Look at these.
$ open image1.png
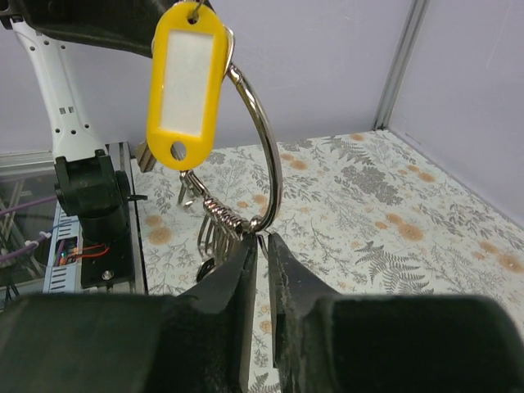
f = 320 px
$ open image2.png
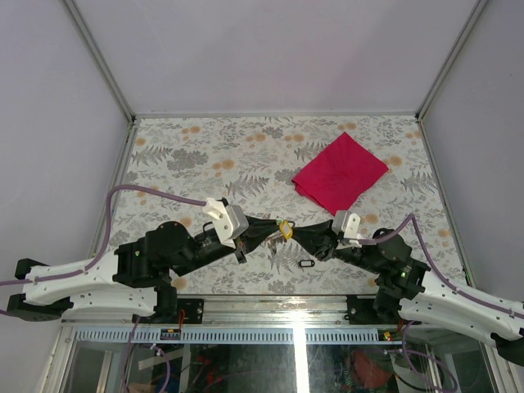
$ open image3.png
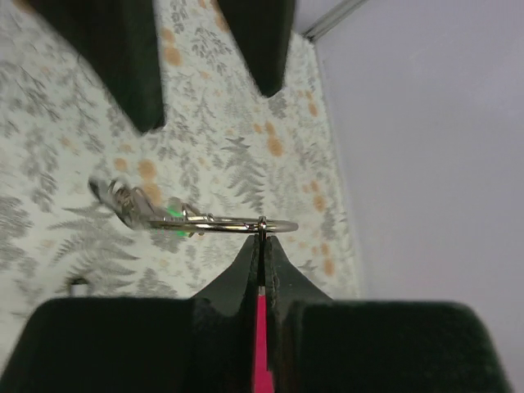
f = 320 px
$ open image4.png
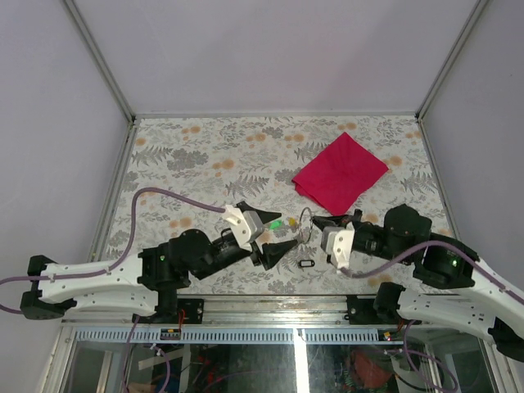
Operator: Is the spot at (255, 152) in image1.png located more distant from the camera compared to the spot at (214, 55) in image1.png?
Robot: Yes
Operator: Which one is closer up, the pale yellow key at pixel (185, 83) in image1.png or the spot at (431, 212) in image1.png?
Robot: The pale yellow key at pixel (185, 83) in image1.png
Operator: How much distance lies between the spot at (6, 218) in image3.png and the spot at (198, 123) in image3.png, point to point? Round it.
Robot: Approx. 31 cm
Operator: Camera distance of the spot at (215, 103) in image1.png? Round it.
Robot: Approx. 10 cm
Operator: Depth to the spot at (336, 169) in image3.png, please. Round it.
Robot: Approx. 84 cm
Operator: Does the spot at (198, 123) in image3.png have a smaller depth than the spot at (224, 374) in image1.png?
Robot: No
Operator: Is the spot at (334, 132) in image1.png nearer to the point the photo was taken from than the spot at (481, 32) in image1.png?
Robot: No
